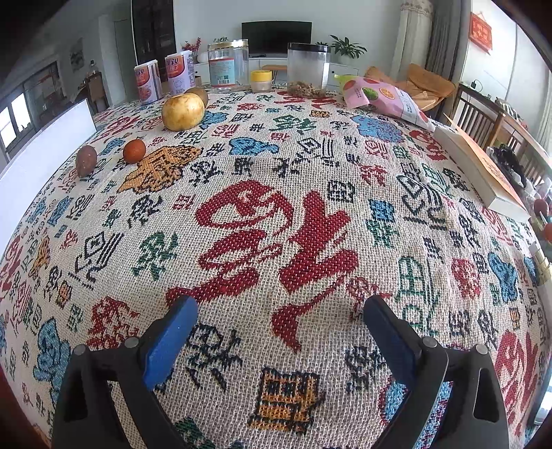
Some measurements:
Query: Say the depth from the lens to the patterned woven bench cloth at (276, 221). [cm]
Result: Around 15.2cm.
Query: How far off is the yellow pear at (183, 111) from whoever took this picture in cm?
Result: Around 22.8cm.
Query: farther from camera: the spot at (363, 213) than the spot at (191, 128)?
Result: No.
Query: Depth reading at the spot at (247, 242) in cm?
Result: Around 14.2cm.
